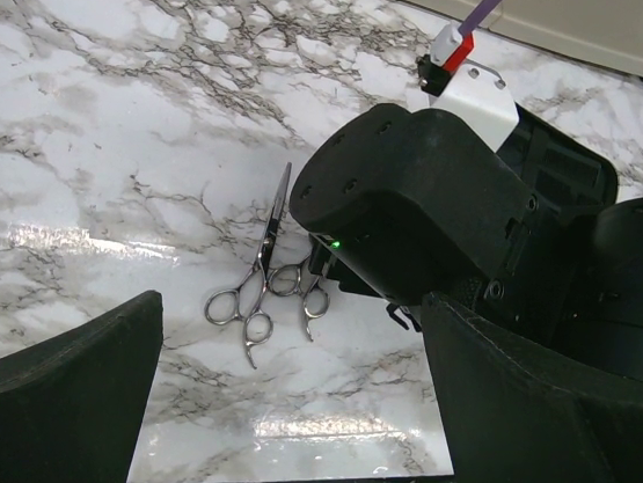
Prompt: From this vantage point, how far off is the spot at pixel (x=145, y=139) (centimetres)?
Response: 34.7 centimetres.

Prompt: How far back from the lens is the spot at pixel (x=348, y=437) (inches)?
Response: 14.6 inches.

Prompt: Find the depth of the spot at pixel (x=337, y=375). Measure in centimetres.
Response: 37.6 centimetres.

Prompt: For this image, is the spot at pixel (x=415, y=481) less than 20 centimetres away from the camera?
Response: Nope.

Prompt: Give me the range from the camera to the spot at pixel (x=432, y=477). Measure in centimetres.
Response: 39.5 centimetres.

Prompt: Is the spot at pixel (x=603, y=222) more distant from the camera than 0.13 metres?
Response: Yep.

